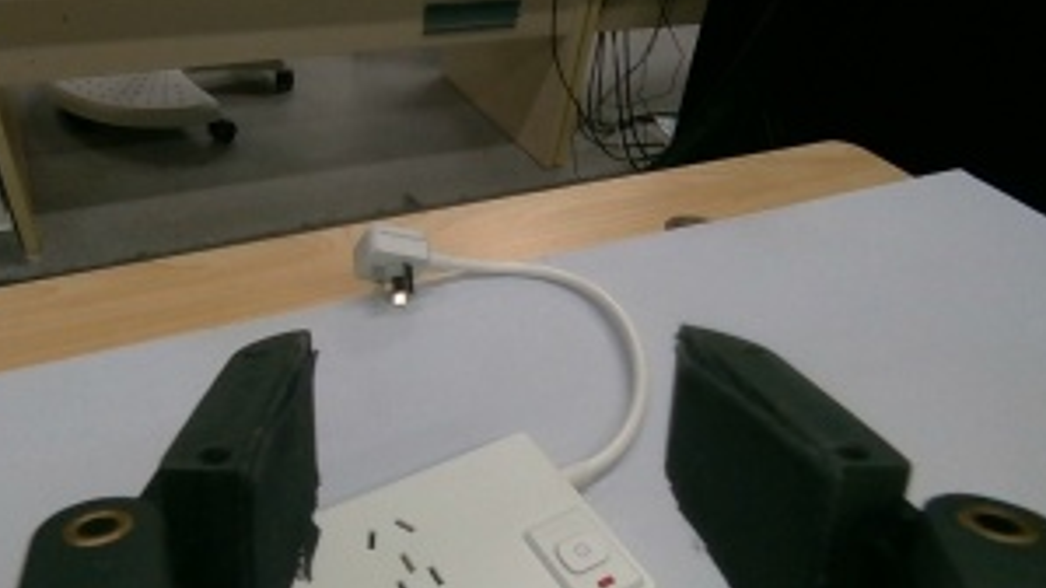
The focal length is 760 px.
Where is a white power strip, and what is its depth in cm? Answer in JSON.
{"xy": [477, 586], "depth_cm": 26.5}
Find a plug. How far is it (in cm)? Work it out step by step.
Location: (390, 257)
Endpoints: (358, 243), (414, 272)
Size in pixels = √((414 − 358)² + (272 − 243)²) = 63 px
Real size ≈ 3.4 cm
Distance = focal length × real size ÷ size in pixels = 760 × 3.4 ÷ 63 = 41.0 cm
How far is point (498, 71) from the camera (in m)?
1.890
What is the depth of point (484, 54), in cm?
192.5
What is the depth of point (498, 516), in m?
0.289
